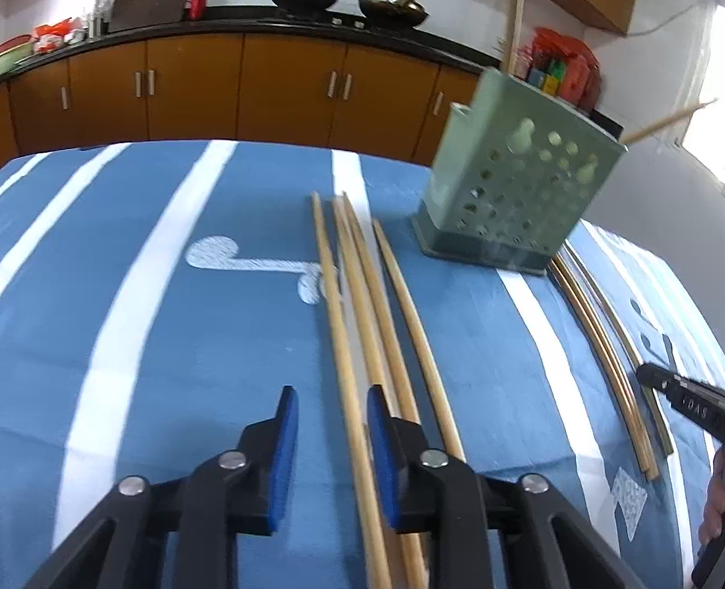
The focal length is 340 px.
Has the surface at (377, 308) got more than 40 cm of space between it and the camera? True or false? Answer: false
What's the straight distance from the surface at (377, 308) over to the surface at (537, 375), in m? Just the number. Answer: 0.112
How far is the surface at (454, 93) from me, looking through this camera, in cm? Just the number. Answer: 117.8
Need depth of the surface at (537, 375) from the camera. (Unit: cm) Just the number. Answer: 18.9
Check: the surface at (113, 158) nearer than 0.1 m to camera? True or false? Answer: false
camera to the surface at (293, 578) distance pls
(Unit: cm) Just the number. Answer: 8.8
